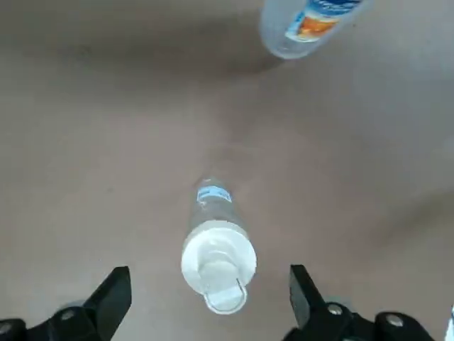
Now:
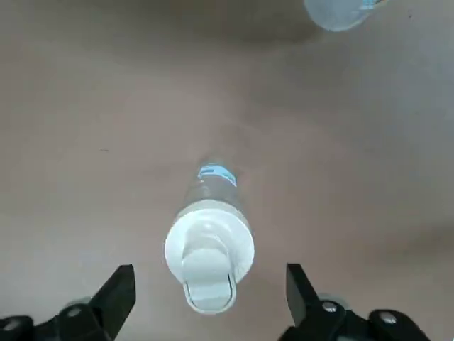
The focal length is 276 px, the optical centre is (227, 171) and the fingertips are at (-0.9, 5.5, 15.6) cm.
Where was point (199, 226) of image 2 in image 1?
[206, 245]
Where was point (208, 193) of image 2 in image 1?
[208, 214]
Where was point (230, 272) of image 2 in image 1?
[238, 277]
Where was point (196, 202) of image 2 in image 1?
[201, 224]
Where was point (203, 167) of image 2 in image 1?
[200, 189]
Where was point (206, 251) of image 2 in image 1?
[215, 264]
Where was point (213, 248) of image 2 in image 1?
[221, 260]
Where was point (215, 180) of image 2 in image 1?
[212, 201]
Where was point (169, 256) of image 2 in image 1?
[186, 273]
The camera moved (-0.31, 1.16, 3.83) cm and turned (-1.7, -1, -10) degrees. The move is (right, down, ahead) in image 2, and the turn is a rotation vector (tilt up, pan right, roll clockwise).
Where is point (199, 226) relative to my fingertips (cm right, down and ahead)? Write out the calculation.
Match in image 1: (206, 245)
Lens distortion: small
With the camera's turn undone = (206, 245) rotated by (1.7, 1, 10) degrees = (199, 232)
Parallax in y = 232 - 226 = 6 px, too small to triangulate
Depth by eye ≈ 16.9 cm
Right of the camera = (x - centre x) * depth / focal length = (199 - 227) * 16.9 / 276 = -1.7 cm
Down from the camera = (y - centre y) * depth / focal length = (226 - 171) * 16.9 / 276 = 3.4 cm
From the fingertips = (right, down, depth) - fingertips = (-1.7, 3.4, 16.9) - (-0.9, 5.5, 15.6) = (-0.8, -2.1, 1.3) cm
If I closed now, would that point be between the fingertips? no
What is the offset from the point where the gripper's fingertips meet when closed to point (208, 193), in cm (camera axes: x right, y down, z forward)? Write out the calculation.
Match in image 1: (208, 214)
Lens distortion: small
With the camera's turn undone = (208, 214) rotated by (1.7, 1, 10) degrees = (206, 202)
Parallax in y = 202 - 193 = 9 px, too small to triangulate
Depth by eye ≈ 21.6 cm
Right of the camera = (x - centre x) * depth / focal length = (208 - 227) * 21.6 / 276 = -1.5 cm
Down from the camera = (y - centre y) * depth / focal length = (193 - 171) * 21.6 / 276 = 1.7 cm
From the fingertips = (right, down, depth) - fingertips = (-1.5, 1.7, 21.6) - (-0.9, 5.5, 15.6) = (-0.6, -3.8, 6.0) cm
If I closed now, would that point be between the fingertips? no
